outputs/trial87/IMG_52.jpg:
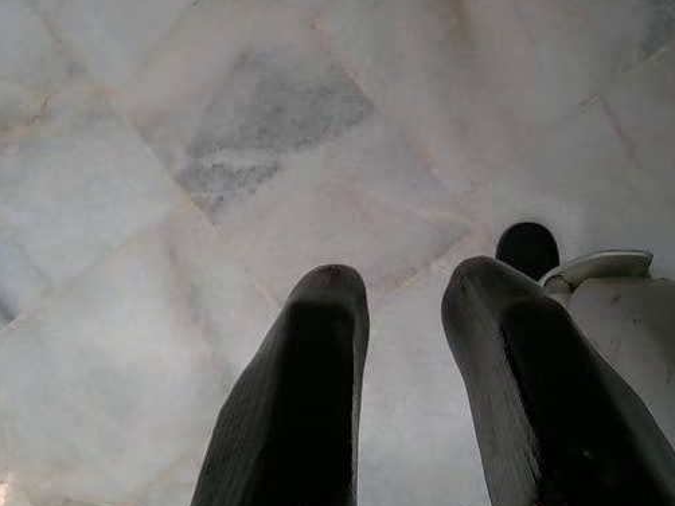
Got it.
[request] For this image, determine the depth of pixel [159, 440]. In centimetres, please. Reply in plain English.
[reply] The distance between the lens and pixel [159, 440] is 75.8 cm.
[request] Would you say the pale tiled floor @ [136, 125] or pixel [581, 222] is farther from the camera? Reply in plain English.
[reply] Of the two, the pale tiled floor @ [136, 125] and pixel [581, 222], the farther is the pale tiled floor @ [136, 125].
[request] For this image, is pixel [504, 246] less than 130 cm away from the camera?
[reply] yes
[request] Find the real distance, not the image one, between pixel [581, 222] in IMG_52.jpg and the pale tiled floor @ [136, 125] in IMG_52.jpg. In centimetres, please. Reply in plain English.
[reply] The direct distance between pixel [581, 222] in IMG_52.jpg and the pale tiled floor @ [136, 125] in IMG_52.jpg works out to 57.3 cm.
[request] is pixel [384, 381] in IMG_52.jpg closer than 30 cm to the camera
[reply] no
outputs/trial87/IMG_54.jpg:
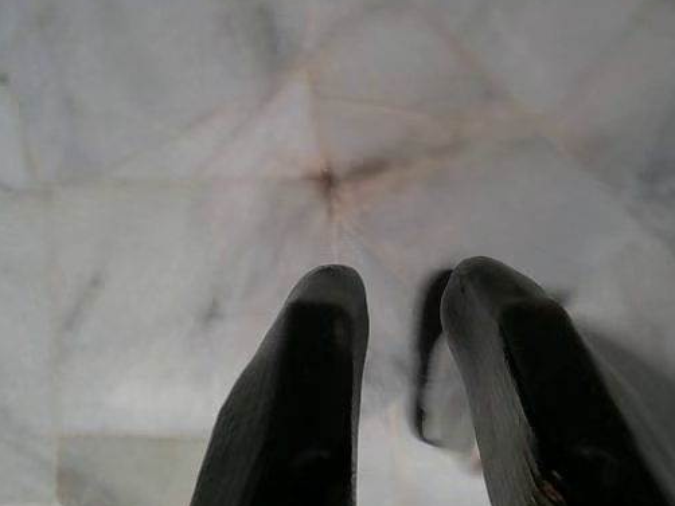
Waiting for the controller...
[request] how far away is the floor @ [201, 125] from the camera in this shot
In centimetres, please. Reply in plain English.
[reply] The camera depth at the floor @ [201, 125] is 70.2 cm.
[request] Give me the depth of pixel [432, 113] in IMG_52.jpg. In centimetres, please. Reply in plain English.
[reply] The camera sees pixel [432, 113] in IMG_52.jpg at a depth of 64.8 cm.
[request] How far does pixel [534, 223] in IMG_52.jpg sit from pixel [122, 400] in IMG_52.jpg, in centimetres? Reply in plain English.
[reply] From pixel [122, 400] in IMG_52.jpg to pixel [534, 223] in IMG_52.jpg it is 59.2 cm.
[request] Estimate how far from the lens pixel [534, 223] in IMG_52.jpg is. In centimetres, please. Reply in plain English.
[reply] The estimated depth of pixel [534, 223] in IMG_52.jpg from the camera is 62.9 cm.
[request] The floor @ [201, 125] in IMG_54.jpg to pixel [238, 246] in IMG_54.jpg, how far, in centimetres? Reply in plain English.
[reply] The actual distance between the floor @ [201, 125] in IMG_54.jpg and pixel [238, 246] in IMG_54.jpg is close to 16.1 cm.
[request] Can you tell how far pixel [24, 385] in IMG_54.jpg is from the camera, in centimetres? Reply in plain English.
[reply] Along the camera's viewing axis, pixel [24, 385] in IMG_54.jpg is 74.2 cm out.
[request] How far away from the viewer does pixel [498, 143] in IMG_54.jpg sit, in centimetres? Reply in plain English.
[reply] The picture puts pixel [498, 143] in IMG_54.jpg at a depth of 64.3 cm.
